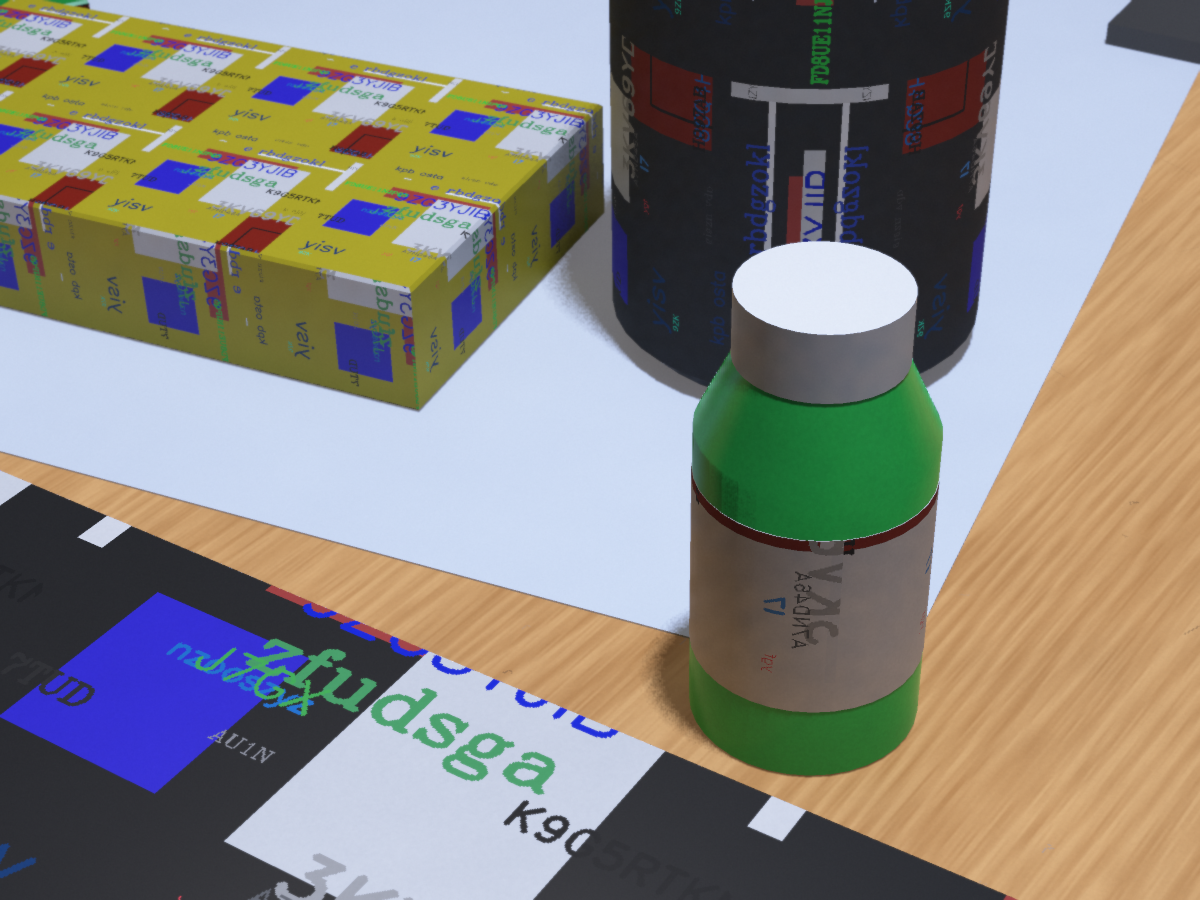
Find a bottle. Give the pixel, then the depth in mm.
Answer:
(813,514), 347 mm

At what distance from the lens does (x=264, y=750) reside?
0.31 meters

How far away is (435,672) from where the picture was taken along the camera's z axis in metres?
0.32

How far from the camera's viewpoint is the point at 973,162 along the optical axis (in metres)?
0.46

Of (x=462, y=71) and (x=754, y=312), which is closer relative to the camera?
(x=754, y=312)

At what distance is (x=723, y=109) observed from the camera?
1.430ft

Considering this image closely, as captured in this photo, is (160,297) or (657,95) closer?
(657,95)

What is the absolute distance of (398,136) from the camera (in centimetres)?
52.0

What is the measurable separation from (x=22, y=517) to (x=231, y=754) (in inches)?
2.87

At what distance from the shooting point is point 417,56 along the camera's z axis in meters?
0.63

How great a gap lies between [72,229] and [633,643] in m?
0.18

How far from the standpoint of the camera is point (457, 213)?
0.49 meters

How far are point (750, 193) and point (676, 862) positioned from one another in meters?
0.19

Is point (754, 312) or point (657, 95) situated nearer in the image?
point (754, 312)

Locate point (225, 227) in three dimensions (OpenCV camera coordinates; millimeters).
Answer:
(-85, -50, 483)

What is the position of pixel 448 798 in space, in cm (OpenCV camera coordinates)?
(-2.1, 4.9, 30.2)

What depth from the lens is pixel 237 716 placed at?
317 mm
